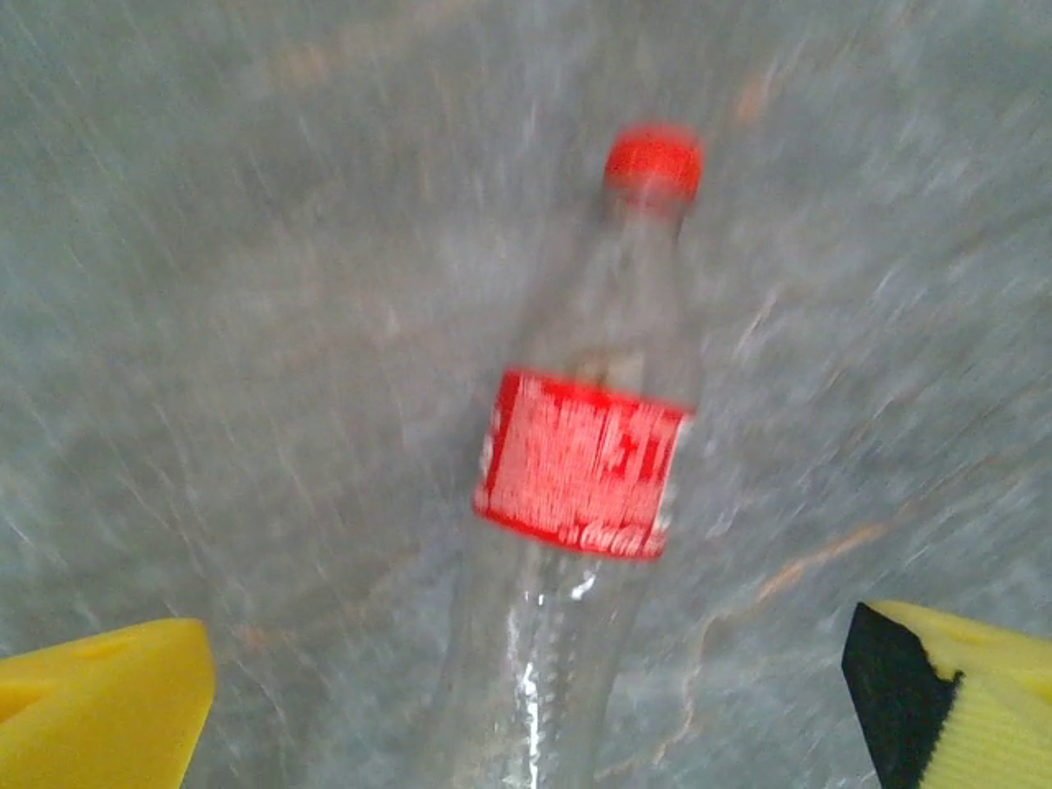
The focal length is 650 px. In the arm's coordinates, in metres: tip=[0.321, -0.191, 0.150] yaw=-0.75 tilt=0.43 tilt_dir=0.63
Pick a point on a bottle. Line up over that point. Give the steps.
Bottle: pixel (571, 505)
Where the gripper would land: (501, 508)
Error right in the image ≈ 0.018 m
Error up in the image ≈ 0.002 m
Image right, in the arm's axes = (cos(yaw), sin(yaw)) = (cos(-0.75), sin(-0.75)) = (0.732, -0.682)
Image up, in the arm's axes = (-sin(yaw), cos(yaw)) = (0.682, 0.732)
Move = error right × image right + error up × image up = 0.018 × (0.732, -0.682) + 0.002 × (0.682, 0.732) = (0.015, -0.011) m
Target = tip + move = (0.321, -0.191) + (0.015, -0.011) = (0.336, -0.202) m
Distance to move = √(0.015² + (-0.011)²) = 0.019 m
Lined up before moving (within 0.02 m)? 0.019 < 0.02, so yes
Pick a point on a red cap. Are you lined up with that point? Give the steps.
Red cap: pixel (651, 155)
Where the gripper would land: (501, 508)
Error right in the image ≈ 0.048 m
Error up in the image ≈ 0.104 m
Image right, in the arm's axes = (cos(yaw), sin(yaw)) = (cos(-0.75), sin(-0.75)) = (0.732, -0.682)
Image up, in the arm's axes = (-sin(yaw), cos(yaw)) = (0.682, 0.732)
Move = error right × image right + error up × image up = 0.048 × (0.732, -0.682) + 0.104 × (0.682, 0.732) = (0.106, 0.043) m
Target = tip + move = (0.321, -0.191) + (0.106, 0.043) = (0.427, -0.148) m
Distance to move = √(0.106² + 0.043²) = 0.114 m
Lined up (within 0.02 m)? 0.114 ≥ 0.02, so no
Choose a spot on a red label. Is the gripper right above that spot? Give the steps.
Red label: pixel (576, 452)
Where the gripper would land: (501, 508)
Error right in the image ≈ 0.020 m
Error up in the image ≈ 0.017 m
Image right, in the arm's axes = (cos(yaw), sin(yaw)) = (cos(-0.75), sin(-0.75)) = (0.732, -0.682)
Image up, in the arm's axes = (-sin(yaw), cos(yaw)) = (0.682, 0.732)
Move = error right × image right + error up × image up = 0.020 × (0.732, -0.682) + 0.017 × (0.682, 0.732) = (0.026, -0.001) m
Target = tip + move = (0.321, -0.191) + (0.026, -0.001) = (0.347, -0.192) m
Distance to move = √(0.026² + (-0.001)²) = 0.026 m
Lined up (within 0.02 m)? 0.026 ≥ 0.02, so no
